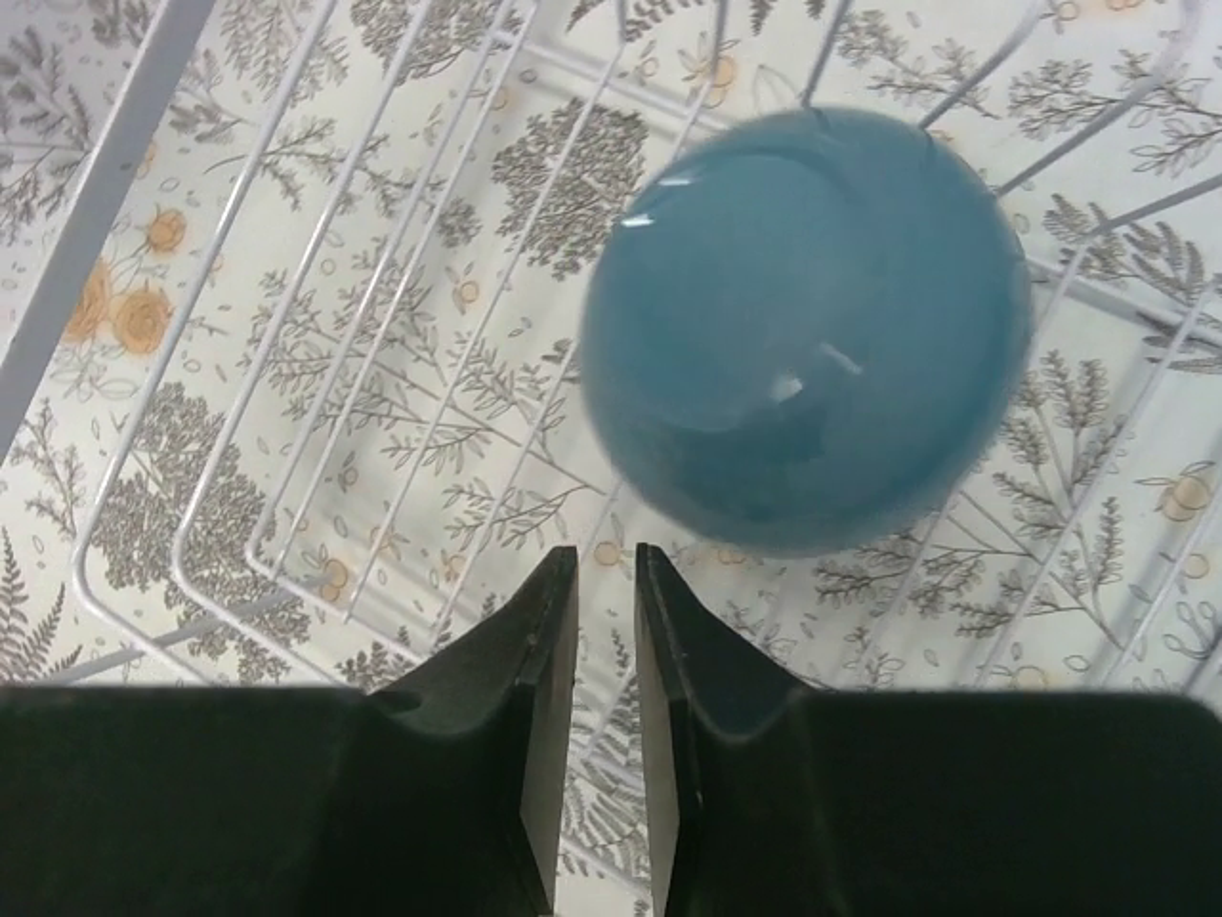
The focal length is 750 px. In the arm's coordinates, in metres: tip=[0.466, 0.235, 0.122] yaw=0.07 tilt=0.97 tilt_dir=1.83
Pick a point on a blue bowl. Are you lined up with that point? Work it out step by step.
Blue bowl: at (808, 319)
Where the gripper would land, going straight down: (692, 548)
Error right in the picture ~ 0.040 m
Error up in the picture ~ 0.049 m
Picture right, in the arm's axes = (cos(yaw), sin(yaw)) = (cos(0.07), sin(0.07)) = (0.998, 0.070)
Picture up, in the arm's axes = (-sin(yaw), cos(yaw)) = (-0.070, 0.998)
Move = error right * picture right + error up * picture up = 0.040 * (0.998, 0.070) + 0.049 * (-0.070, 0.998) = (0.036, 0.052) m
New position = tip + move = (0.466, 0.235) + (0.036, 0.052) = (0.502, 0.287) m
Distance to move = sqrt(0.036**2 + 0.052**2) = 0.063 m
Lined up (within 0.02 m)? 0.063 >= 0.02, so no
